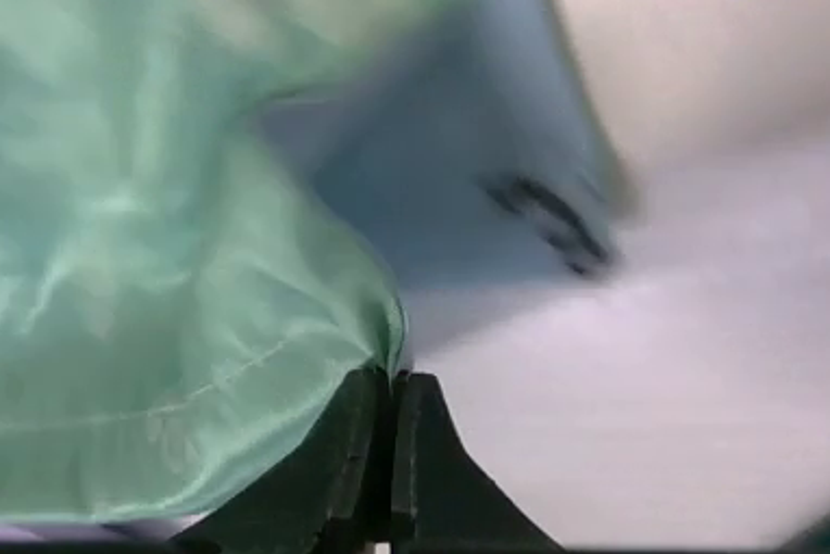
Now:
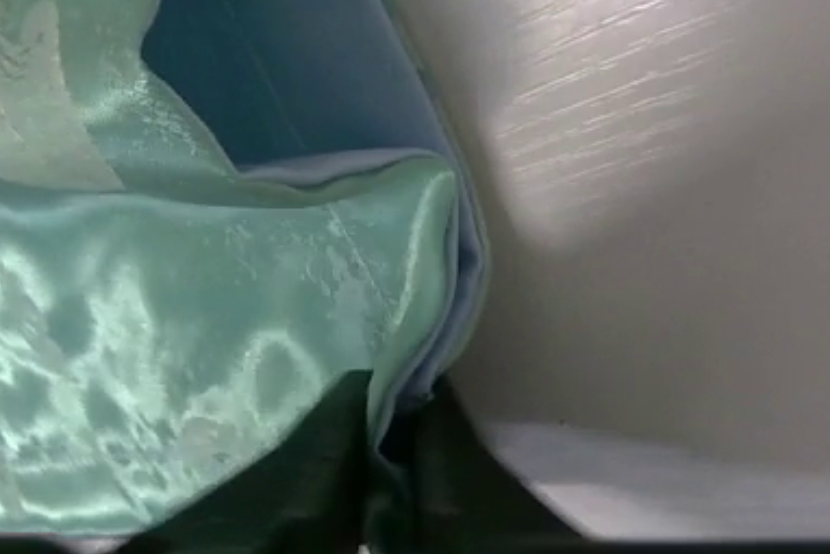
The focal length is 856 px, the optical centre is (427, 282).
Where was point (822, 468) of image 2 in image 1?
[817, 243]
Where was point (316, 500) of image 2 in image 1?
on the gripper
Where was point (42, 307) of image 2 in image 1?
[152, 156]
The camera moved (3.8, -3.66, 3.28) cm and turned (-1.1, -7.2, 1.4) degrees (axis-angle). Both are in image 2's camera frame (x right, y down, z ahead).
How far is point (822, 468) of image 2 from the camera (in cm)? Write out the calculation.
Match in image 1: (817, 243)
Lens distortion: small
Without the rotation = (817, 243) rotated by (1.1, 7.2, -1.4) degrees = (955, 212)
Parallax in y = 212 − 468 = -256 px
Pixels from centre = 212 − 282 = -70 px
Depth = (focal length × move down − pixels from centre × move ahead) / parallax = (856 × (-3.66) − (-70) × 3.28) / (-256) = (-3132.96 − (-229.6)) / (-256) = -2903.36 / (-256) = 11.3 cm
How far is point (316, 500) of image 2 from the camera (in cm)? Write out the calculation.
Match in image 1: it moves with the camera, so can't triangulate
Depth ≈ 8.8 cm
